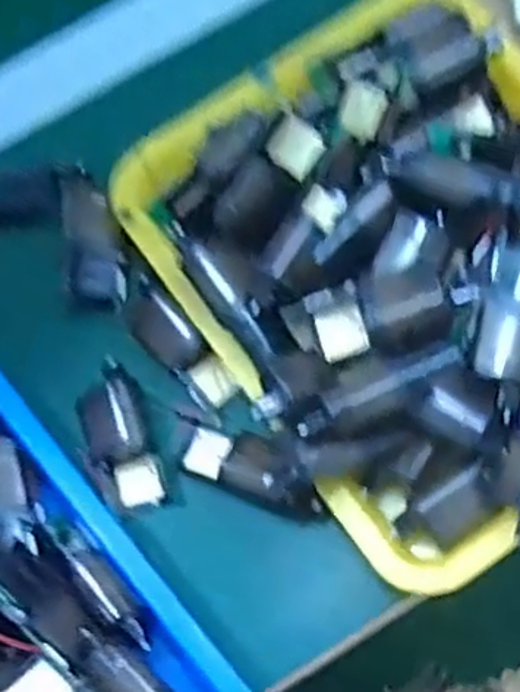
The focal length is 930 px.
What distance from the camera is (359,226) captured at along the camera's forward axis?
551 mm

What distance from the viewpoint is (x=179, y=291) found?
1.928 ft

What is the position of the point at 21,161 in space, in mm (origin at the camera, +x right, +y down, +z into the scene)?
(-150, -114, 665)

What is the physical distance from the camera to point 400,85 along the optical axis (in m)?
0.588

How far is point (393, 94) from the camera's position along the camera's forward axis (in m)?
0.588

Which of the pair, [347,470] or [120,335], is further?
[120,335]

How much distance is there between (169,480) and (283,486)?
0.085 meters

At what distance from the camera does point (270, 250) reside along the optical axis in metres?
0.556

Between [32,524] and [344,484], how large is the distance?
0.178 m

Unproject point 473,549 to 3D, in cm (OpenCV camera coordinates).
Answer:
(11.7, 11.0, 49.3)

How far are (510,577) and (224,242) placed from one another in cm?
98.7

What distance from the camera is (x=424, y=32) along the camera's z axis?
59.8 cm

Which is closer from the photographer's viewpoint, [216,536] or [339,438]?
[339,438]

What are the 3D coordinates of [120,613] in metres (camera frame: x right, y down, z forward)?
(-0.076, 0.145, 0.505)

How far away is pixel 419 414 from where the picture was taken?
50.0cm

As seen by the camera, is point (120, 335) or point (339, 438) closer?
point (339, 438)

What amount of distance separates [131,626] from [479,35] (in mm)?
398

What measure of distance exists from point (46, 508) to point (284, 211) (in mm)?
220

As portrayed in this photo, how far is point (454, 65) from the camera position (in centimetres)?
58.3

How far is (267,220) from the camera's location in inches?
22.44

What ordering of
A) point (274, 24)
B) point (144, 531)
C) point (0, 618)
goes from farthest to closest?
point (274, 24), point (144, 531), point (0, 618)

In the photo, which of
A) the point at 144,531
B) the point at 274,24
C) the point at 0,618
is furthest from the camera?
the point at 274,24

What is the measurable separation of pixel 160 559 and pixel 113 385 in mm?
108
